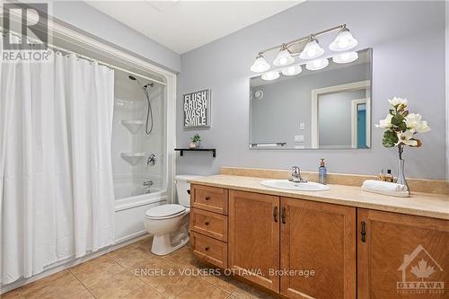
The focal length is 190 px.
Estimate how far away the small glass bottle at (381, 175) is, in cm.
132.4
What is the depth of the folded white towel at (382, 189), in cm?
114.0
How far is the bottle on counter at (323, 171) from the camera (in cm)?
154.8
